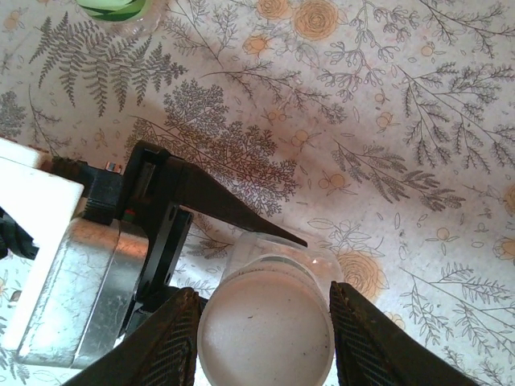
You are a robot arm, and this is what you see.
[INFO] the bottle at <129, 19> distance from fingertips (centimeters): 26.4
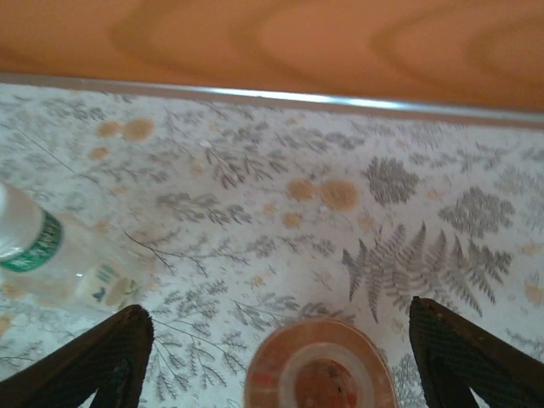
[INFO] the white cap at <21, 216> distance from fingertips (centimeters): 16.3
